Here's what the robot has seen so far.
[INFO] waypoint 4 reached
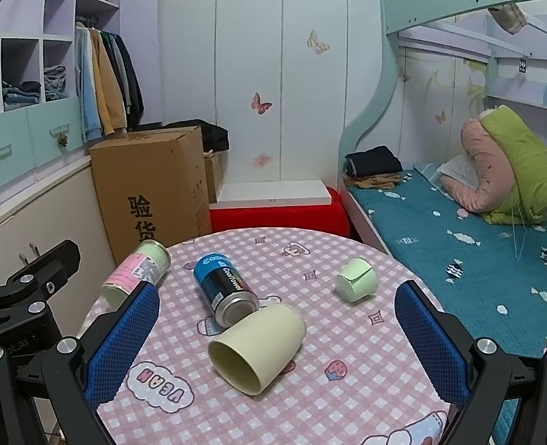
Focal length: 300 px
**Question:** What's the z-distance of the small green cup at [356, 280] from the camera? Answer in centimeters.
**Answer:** 41 centimetres

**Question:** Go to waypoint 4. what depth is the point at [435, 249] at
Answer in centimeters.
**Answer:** 105 centimetres

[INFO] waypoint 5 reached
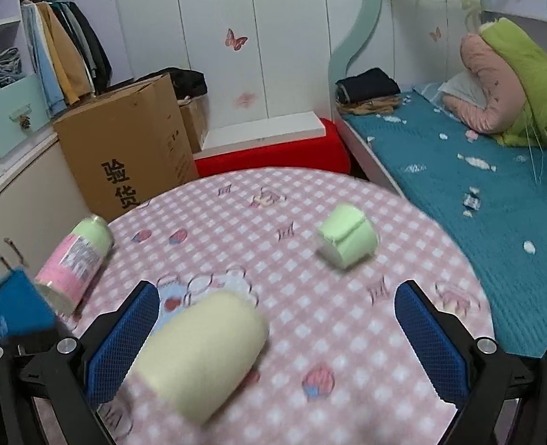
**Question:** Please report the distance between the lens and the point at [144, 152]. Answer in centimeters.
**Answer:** 99 centimetres

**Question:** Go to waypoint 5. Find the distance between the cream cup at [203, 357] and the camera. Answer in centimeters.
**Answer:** 19 centimetres

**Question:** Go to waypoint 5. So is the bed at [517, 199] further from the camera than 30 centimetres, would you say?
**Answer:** Yes

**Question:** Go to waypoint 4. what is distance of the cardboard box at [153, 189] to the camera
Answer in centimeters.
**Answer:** 113 centimetres

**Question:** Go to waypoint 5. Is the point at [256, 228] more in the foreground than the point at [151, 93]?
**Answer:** Yes

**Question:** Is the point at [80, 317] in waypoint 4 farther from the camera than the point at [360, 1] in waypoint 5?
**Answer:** No

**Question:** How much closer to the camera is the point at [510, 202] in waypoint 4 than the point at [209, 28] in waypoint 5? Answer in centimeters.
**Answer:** 22 centimetres

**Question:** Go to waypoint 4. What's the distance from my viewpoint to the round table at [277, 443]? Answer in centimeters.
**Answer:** 24 centimetres

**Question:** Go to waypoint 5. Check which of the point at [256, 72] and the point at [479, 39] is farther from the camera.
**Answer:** The point at [256, 72]

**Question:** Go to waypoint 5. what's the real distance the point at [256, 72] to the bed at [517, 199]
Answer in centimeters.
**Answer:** 143 centimetres

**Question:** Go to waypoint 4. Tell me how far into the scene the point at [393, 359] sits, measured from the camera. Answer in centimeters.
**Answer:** 33 centimetres

